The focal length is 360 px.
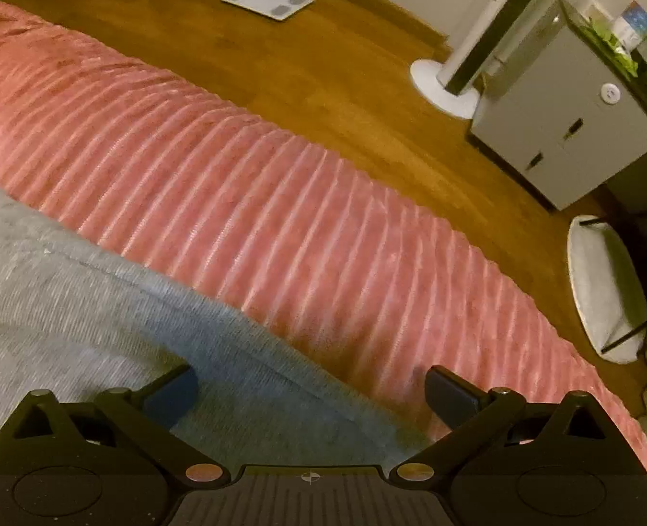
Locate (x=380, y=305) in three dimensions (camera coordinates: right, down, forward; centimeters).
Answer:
(2.8, 2.1, 17.6)

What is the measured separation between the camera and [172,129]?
0.177 meters

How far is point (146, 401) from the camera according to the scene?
88 millimetres

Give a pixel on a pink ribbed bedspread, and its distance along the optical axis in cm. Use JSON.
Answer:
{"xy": [259, 195], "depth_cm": 18.0}

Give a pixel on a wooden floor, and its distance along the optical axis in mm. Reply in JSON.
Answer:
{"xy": [332, 61], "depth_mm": 959}

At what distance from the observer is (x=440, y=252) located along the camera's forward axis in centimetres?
20.9

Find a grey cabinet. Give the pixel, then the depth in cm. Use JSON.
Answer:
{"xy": [567, 113], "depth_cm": 73.0}

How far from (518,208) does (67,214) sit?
1088 millimetres

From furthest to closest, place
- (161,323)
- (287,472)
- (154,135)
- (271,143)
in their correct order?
(271,143) > (154,135) > (161,323) > (287,472)

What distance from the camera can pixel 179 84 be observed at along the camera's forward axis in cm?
20.6

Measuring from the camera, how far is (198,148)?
7.02 inches

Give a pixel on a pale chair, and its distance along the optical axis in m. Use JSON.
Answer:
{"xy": [605, 281], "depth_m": 0.974}

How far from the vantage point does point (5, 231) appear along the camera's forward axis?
109 mm

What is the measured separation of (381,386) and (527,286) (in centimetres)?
89.0

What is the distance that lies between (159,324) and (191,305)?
0.046ft

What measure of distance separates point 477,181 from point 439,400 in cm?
95.2

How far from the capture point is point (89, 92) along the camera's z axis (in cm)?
16.5

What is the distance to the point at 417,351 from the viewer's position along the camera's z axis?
171 mm

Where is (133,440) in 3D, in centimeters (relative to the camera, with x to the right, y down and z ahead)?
(-4.2, 3.8, 6.4)

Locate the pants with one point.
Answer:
(68, 310)

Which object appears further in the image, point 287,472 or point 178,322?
point 178,322

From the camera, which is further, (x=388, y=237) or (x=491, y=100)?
(x=491, y=100)
